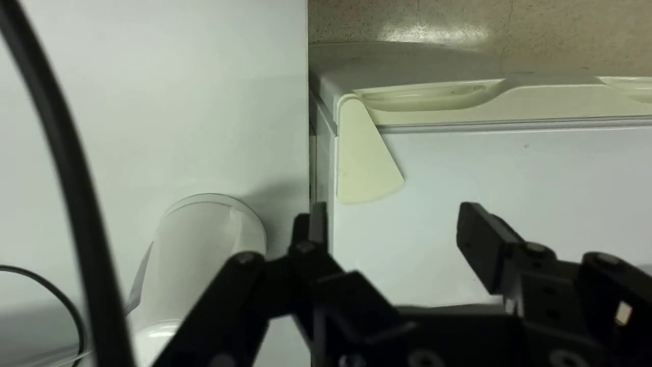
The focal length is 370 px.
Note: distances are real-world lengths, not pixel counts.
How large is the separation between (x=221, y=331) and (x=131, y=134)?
0.468 meters

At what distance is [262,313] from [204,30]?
42.2 centimetres

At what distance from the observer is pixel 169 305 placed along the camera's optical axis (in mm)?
353

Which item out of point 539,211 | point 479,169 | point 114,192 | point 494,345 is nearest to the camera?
point 494,345

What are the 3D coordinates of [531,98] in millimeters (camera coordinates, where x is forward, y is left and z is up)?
(382, -208, 88)

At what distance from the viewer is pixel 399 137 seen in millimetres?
375

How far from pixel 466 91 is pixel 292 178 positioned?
0.842ft

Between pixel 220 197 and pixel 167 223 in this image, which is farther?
pixel 220 197

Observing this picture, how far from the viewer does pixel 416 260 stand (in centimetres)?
44.2

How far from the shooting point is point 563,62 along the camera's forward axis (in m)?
1.241

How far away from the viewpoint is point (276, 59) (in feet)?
1.538

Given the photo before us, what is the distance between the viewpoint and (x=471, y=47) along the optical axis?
1188 millimetres

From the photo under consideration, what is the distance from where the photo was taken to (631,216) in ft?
1.489

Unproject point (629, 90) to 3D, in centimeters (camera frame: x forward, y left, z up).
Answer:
(40.2, -32.4, 10.1)

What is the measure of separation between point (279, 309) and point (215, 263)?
305 millimetres

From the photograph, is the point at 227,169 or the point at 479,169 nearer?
the point at 479,169

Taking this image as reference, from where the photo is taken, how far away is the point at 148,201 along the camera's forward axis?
1.707 feet

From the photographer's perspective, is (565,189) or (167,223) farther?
(167,223)

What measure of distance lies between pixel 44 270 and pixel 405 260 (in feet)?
1.676

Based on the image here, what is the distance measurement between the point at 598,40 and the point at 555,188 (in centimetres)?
112.6

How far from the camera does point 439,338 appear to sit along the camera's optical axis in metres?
0.087

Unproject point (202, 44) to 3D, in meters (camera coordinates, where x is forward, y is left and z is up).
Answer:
(0.453, 0.151, 0.170)

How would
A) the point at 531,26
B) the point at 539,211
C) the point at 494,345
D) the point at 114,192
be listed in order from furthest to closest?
the point at 531,26, the point at 114,192, the point at 539,211, the point at 494,345
